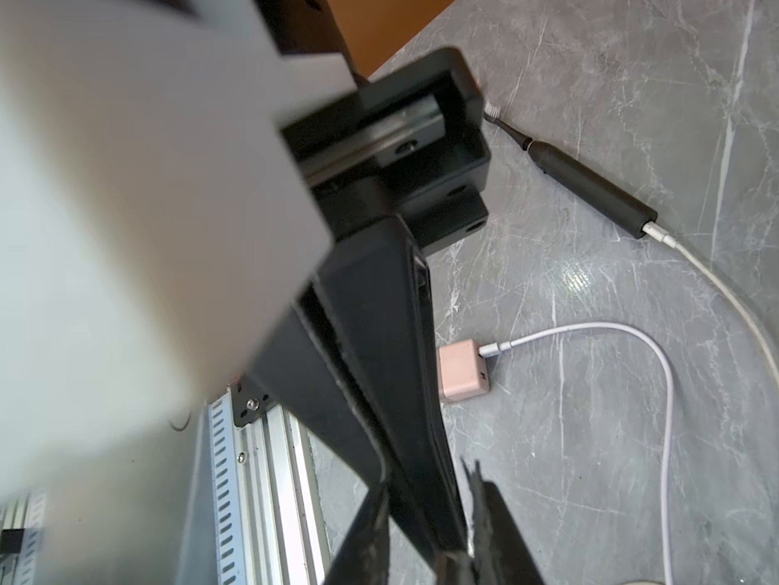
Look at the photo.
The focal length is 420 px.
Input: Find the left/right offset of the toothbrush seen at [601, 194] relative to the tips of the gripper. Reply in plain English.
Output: 14.0 cm right or so.
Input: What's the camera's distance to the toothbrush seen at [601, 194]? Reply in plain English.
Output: Its depth is about 35.4 cm.
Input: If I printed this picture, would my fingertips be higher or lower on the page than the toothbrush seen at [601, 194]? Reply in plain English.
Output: In the picture, the fingertips appear lower than the toothbrush seen at [601, 194].
